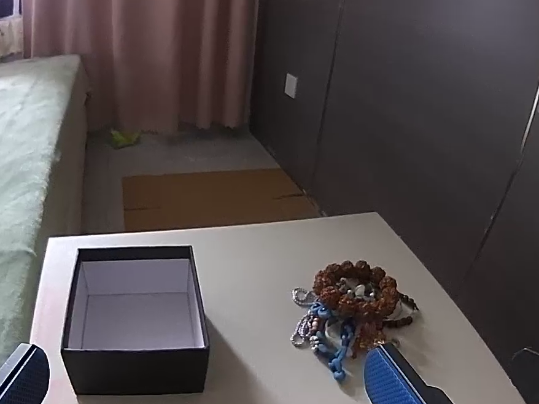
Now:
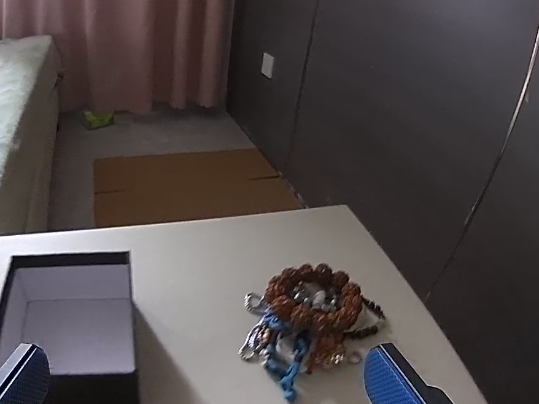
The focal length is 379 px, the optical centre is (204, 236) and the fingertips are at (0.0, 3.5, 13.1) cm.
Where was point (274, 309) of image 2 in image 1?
[323, 298]
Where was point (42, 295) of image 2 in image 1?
[102, 289]
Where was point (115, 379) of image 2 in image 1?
[190, 356]
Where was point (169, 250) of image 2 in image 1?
[220, 250]
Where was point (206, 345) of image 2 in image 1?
[260, 335]
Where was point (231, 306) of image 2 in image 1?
[279, 299]
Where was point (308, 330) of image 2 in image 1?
[353, 317]
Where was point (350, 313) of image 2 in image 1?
[390, 302]
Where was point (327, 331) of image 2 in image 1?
[370, 318]
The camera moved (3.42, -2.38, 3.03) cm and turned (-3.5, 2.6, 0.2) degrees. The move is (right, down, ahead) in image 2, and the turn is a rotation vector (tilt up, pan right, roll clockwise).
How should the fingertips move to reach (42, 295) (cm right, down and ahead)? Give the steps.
Match in image 1: (102, 289)
Lens distortion: too large to triangulate
Estimated depth ≈ 32.0 cm
Right of the camera ≈ -14.8 cm
Down from the camera ≈ 5.4 cm
From the fingertips = (right, down, depth) - fingertips = (-14.8, 5.4, 32.0) - (0.0, 3.5, 13.1) = (-14.8, 1.9, 18.9) cm
If I closed now, would that point be between the fingertips? no
